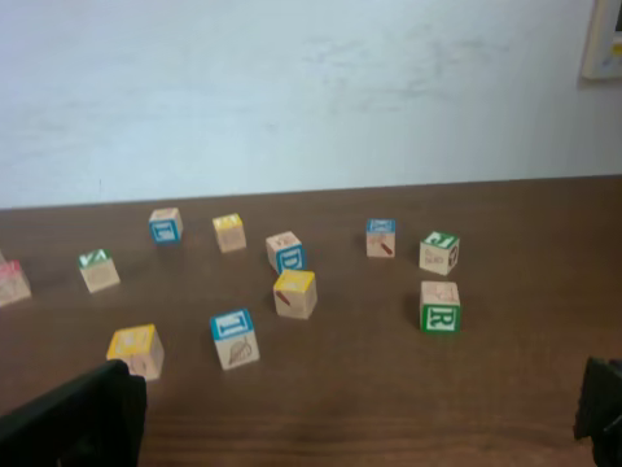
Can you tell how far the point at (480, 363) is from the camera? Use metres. About 0.311 metres from the camera.
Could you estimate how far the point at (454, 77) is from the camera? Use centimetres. 53.5 centimetres from the camera.
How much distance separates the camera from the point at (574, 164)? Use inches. It's 22.7 inches away.
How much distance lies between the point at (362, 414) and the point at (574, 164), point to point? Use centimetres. That's roughly 50.2 centimetres.
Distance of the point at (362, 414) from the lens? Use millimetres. 285 millimetres or so.
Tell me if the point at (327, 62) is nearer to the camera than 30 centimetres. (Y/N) N
